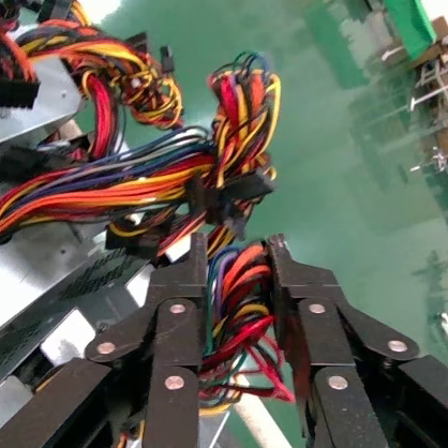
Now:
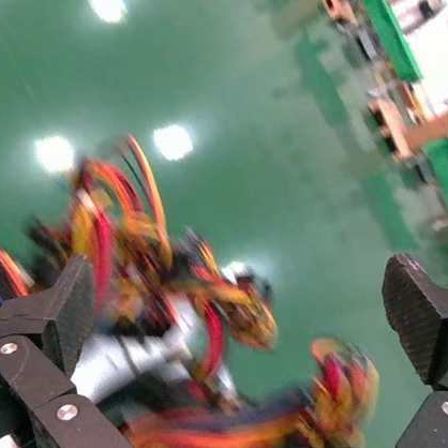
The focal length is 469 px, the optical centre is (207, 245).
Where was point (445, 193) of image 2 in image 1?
[392, 18]
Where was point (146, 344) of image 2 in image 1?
[7, 114]
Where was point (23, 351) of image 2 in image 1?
on the gripper
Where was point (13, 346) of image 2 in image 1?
on the gripper
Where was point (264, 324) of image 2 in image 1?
[167, 97]
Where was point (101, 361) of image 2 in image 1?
out of view
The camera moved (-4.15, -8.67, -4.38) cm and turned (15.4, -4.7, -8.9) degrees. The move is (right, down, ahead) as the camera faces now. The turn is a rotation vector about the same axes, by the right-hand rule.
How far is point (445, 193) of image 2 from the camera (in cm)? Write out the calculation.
Match in image 1: (392, 18)
Lens distortion: small
Without the rotation = (392, 18) rotated by (-15.4, 4.7, 8.9) degrees = (444, 185)
Disparity in y = 185 - 193 = -8 px, too small to triangulate
Estimated depth: about 419.3 cm
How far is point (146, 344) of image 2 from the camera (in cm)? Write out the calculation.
Match in image 1: (7, 114)
Lens distortion: small
Without the rotation = (7, 114) rotated by (-15.4, 4.7, 8.9) degrees = (70, 221)
Disparity in y = 221 - 344 = -123 px
Pixels from centre = 221 - 245 = -24 px
Depth = (focal length * move down - pixels from centre * move ahead) / disparity = (469 * (-8.67) - (-24) * (-4.38)) / (-123) = (-4066.23 - 105.12) / (-123) = -4171.35 / (-123) = 33.9 cm
